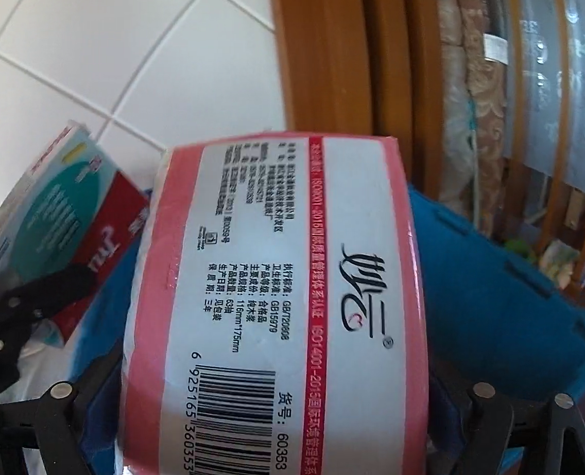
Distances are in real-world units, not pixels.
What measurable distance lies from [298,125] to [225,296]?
70.8cm

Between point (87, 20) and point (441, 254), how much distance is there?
2.808 feet

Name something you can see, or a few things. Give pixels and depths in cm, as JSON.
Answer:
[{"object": "blue bin", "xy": [510, 294], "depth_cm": 24.4}]

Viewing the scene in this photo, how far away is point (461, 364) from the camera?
315mm

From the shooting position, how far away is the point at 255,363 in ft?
0.25

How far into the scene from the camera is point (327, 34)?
2.106ft

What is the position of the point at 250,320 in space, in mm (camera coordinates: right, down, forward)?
(-11, 22, 81)

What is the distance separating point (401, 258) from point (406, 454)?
0.06m

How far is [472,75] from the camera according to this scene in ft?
2.73

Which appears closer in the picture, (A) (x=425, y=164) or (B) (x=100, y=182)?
(B) (x=100, y=182)

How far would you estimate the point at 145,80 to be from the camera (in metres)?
0.64

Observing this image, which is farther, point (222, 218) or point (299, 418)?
point (222, 218)

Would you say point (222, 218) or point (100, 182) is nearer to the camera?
point (222, 218)

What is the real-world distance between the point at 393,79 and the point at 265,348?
82.3cm

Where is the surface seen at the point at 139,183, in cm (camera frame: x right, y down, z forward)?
(-38.9, -13.7, 74.0)

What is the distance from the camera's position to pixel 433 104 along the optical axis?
805 millimetres

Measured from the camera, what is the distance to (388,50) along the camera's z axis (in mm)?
679

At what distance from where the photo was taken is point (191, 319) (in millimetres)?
82
